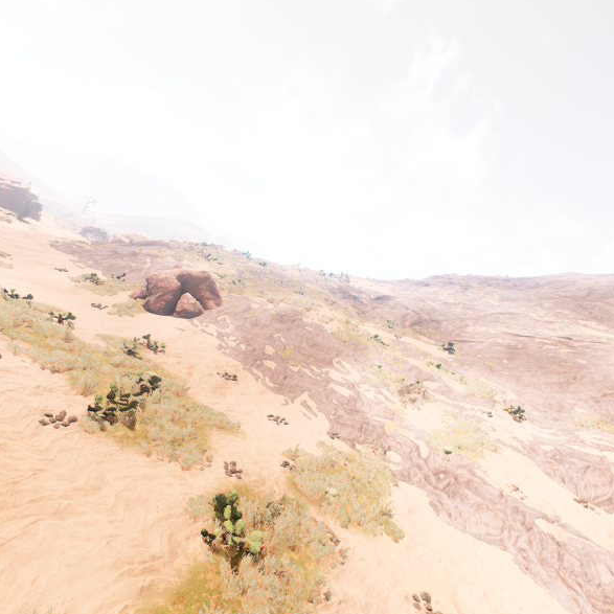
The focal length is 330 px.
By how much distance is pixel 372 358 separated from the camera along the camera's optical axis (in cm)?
1536

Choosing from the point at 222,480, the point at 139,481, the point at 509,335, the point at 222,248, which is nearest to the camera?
the point at 139,481

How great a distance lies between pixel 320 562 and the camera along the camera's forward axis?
5.07 meters

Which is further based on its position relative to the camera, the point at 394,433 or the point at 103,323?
the point at 103,323

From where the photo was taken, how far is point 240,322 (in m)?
16.2

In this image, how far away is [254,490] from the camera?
618cm

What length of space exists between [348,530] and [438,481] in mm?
3822

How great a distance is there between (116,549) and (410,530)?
578cm

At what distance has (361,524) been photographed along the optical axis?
21.6ft

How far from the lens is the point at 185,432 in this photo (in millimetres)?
6924

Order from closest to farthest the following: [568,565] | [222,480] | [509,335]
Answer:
[222,480]
[568,565]
[509,335]

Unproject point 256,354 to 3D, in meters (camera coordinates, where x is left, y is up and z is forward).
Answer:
(2.11, -1.97, 13.93)

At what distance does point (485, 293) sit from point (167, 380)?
30.1m

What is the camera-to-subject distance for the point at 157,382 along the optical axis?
8290mm

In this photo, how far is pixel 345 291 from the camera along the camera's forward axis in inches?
1127

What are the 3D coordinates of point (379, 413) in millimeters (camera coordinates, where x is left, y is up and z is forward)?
(-2463, -3669, 11595)

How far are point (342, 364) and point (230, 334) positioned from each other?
5.17 m

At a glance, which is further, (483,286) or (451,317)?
(483,286)

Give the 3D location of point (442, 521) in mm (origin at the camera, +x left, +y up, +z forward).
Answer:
(-3142, -4976, 7894)

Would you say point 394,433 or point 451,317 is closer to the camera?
point 394,433

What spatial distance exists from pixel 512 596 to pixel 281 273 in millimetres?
23193

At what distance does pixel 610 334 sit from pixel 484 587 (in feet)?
75.7

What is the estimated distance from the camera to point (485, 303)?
27853 mm
